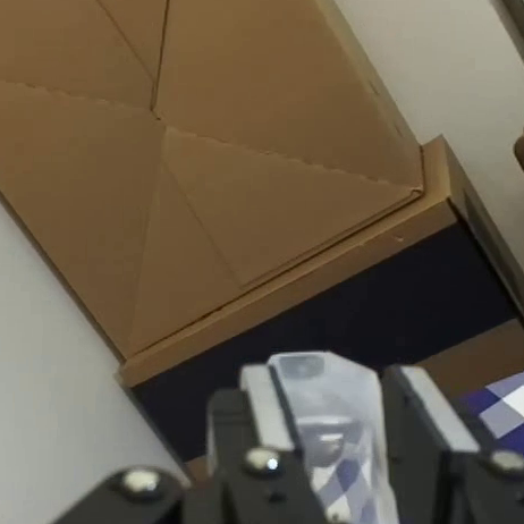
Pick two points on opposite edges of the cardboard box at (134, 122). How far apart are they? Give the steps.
Actual span ≈ 53.5 cm
Edges: (5, 200), (331, 5)
Apparent span = √((331 - 5)² + (200 - 5)²) = 380 px
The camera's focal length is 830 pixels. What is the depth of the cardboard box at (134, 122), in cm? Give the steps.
Depth = focal length · actual span / apparent span = 830 · 53.5 / 380 = 116.9 cm
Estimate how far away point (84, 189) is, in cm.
120.6
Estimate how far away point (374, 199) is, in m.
1.097
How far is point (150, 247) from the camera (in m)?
1.220
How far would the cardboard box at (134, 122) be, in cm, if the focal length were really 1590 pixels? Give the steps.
Depth = focal length · actual span / apparent span = 1590 · 53.5 / 380 = 223.9 cm
